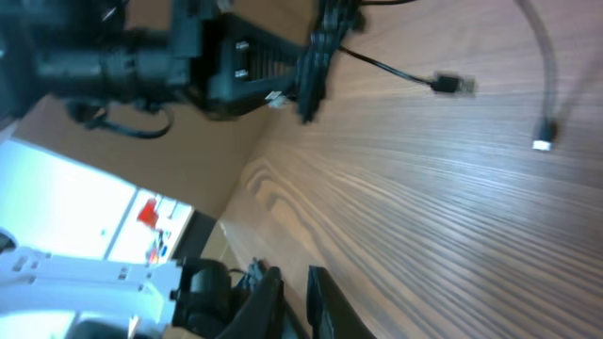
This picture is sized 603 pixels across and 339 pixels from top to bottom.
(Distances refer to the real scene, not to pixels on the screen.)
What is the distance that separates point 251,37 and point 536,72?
26.8 cm

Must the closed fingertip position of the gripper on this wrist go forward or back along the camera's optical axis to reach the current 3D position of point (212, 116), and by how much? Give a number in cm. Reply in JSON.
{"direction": "forward", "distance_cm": 15.2}

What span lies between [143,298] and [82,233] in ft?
7.458

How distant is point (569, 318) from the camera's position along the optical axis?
20.0 centimetres

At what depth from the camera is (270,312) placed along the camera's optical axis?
0.066m

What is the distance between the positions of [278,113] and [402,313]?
69.2 centimetres

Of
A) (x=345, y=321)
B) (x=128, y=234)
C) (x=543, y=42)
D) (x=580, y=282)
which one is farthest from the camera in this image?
(x=128, y=234)

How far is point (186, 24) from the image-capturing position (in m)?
0.194

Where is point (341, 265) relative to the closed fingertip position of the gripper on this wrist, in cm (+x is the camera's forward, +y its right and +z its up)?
(31.1, 5.8, -9.3)

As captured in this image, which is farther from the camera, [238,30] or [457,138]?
[457,138]

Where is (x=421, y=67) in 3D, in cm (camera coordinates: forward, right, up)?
(43.3, 17.5, 14.5)

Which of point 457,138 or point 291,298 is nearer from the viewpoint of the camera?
point 457,138

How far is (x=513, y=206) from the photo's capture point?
255mm

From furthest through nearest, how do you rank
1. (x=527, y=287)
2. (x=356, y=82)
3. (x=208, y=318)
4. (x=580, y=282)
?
(x=356, y=82) > (x=208, y=318) > (x=527, y=287) > (x=580, y=282)

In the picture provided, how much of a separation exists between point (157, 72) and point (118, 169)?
0.768 m

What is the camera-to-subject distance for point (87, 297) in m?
0.333

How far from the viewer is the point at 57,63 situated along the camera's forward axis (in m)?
0.210

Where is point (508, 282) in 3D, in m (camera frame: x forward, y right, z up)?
(0.236, 0.164, -0.089)

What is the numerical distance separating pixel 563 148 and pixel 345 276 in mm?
264

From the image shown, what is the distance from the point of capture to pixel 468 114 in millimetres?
333

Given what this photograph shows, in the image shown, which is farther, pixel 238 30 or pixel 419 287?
pixel 419 287

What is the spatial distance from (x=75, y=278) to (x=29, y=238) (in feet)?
7.682

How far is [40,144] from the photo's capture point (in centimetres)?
78.8

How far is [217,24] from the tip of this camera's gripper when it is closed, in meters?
0.185

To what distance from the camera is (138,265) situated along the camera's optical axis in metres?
0.381

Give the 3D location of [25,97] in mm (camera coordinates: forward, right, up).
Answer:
(217, -195, 51)

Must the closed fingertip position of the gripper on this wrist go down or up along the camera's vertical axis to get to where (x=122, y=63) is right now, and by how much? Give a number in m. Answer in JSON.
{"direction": "up", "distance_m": 0.108}
